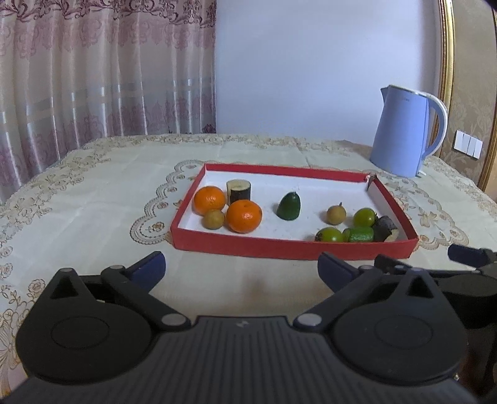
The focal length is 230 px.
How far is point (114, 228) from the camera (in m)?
0.292
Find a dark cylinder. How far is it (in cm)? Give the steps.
Position in the image: (238, 190)
Endpoints: (226, 192), (250, 190)
Size in the image = √((250 − 226)² + (192 − 190)²) = 24 px
Actual size ≈ 3.4 cm
Depth = focal length × actual size ÷ size in the image = 230 × 3.4 ÷ 24 = 32.6 cm
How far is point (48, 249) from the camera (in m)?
0.234
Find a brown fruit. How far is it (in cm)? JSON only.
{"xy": [213, 219], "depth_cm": 28.8}
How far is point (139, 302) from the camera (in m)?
0.067
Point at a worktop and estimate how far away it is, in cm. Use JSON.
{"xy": [93, 199], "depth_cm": 35.3}
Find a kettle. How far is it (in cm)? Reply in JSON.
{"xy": [401, 130], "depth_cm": 46.8}
